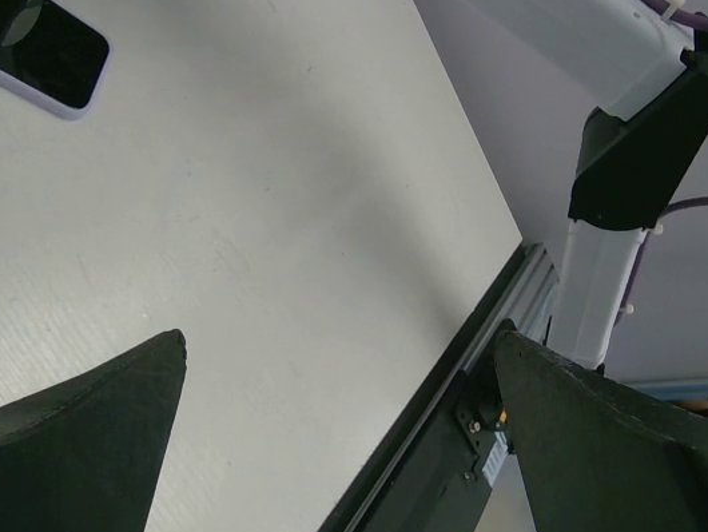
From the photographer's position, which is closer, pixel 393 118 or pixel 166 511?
pixel 166 511

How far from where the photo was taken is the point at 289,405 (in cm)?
43.2

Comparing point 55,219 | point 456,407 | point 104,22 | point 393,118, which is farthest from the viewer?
point 393,118

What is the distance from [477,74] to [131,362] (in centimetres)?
77.2

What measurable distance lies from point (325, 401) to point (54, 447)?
39.1 centimetres

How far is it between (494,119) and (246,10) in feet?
1.44

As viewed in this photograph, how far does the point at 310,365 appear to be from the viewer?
0.46 m

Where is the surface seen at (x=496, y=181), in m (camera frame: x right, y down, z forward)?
(0.216, -0.128, 0.804)

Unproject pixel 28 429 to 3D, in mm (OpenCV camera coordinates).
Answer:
(-50, 25, 78)

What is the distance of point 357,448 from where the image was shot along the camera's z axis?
0.48m

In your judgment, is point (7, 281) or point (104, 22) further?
point (104, 22)

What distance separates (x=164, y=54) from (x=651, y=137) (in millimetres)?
363

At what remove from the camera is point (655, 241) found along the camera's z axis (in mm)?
775

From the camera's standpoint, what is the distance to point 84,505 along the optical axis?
91mm

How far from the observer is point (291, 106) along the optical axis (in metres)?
0.52

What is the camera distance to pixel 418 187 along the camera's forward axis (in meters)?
0.64

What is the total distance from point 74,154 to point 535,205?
27.02 inches

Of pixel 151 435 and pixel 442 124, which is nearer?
pixel 151 435

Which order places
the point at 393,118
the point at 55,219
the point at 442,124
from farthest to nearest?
1. the point at 442,124
2. the point at 393,118
3. the point at 55,219

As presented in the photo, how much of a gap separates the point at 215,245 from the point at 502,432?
0.44 m

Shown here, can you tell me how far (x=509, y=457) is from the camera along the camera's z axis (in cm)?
65.2

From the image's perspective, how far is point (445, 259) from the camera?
25.63 inches

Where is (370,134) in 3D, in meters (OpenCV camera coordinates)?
(0.019, -0.148, 0.597)
